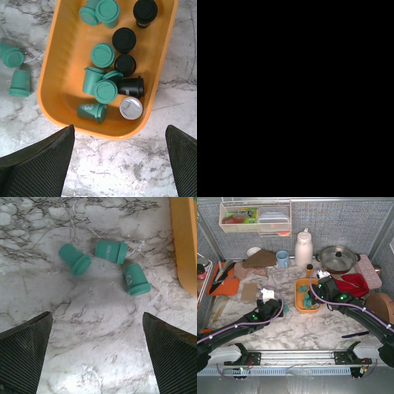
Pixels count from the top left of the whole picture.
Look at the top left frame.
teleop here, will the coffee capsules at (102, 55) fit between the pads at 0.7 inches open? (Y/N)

N

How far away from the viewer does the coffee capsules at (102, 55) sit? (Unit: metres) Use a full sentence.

The range from the camera to the coffee capsules at (102, 55) is 0.265 metres.

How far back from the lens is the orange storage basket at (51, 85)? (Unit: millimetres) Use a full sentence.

The z-distance from the camera to the orange storage basket at (51, 85) is 277 millimetres.

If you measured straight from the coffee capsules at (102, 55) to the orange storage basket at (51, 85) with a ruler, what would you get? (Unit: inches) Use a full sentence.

The segment joining the coffee capsules at (102, 55) and the orange storage basket at (51, 85) has a length of 3.7 inches.

